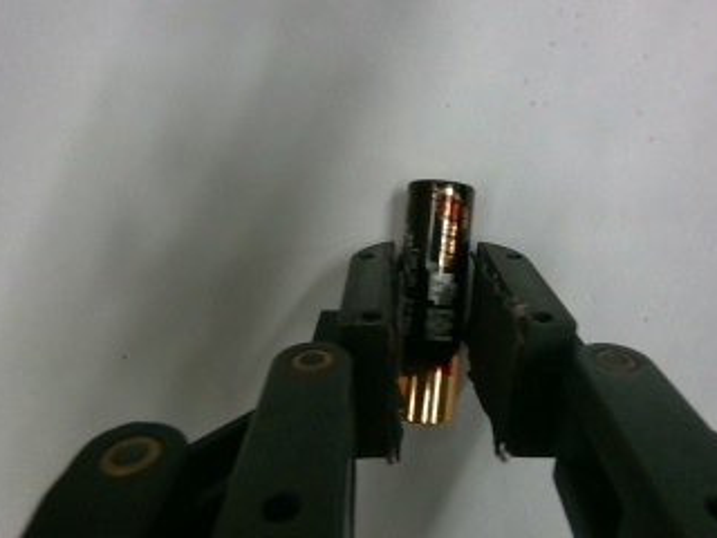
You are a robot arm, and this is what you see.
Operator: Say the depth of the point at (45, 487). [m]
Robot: 0.121 m
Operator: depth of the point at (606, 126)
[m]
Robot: 0.103 m
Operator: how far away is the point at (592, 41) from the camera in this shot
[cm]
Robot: 10.3 cm
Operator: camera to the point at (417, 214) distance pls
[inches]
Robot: 3.4 in
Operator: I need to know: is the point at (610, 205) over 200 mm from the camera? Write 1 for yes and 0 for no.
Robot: 0
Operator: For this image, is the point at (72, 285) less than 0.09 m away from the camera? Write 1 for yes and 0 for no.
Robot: 0
